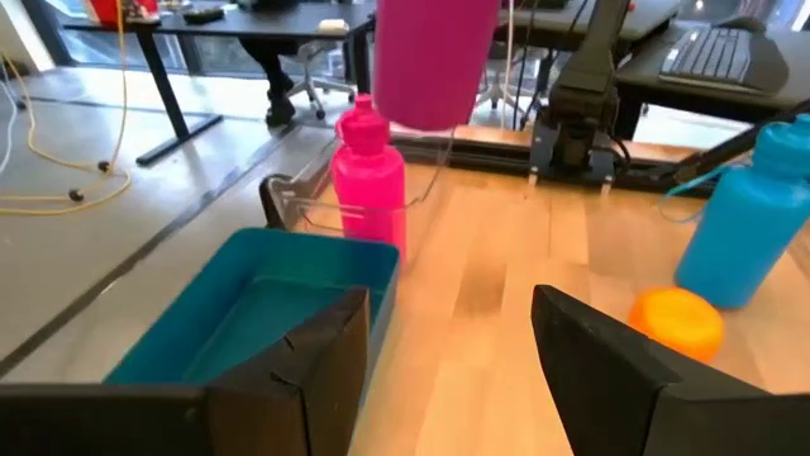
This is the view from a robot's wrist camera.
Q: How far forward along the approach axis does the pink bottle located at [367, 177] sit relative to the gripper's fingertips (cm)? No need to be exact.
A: 29 cm
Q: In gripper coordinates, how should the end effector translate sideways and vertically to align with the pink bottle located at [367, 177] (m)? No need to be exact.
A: left by 0.05 m, then down by 0.03 m
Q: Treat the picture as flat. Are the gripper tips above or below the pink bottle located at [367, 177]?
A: below
